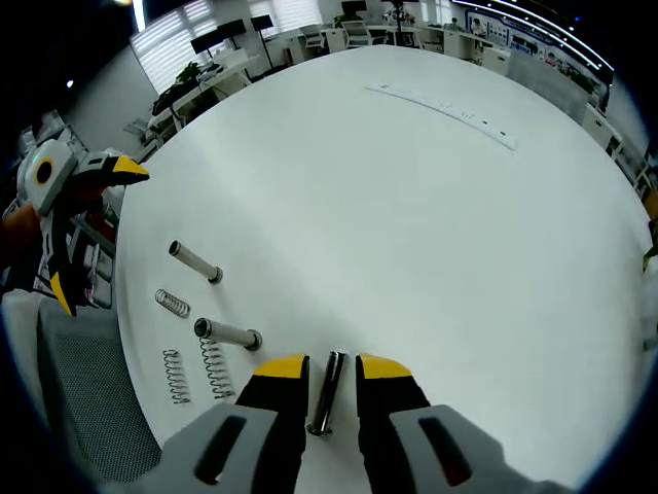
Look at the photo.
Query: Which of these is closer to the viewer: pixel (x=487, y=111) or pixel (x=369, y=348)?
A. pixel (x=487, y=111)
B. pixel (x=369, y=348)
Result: B
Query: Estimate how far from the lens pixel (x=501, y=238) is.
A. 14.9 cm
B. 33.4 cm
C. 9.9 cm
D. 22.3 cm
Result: A
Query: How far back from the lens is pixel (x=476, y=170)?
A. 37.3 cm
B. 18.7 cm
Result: B
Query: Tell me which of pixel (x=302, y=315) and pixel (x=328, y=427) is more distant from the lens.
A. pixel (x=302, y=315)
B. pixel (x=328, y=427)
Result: A
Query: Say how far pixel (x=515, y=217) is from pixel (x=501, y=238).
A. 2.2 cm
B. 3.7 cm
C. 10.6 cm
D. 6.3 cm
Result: B
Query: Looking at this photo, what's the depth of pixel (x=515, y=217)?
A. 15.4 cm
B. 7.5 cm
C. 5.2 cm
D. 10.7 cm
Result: A
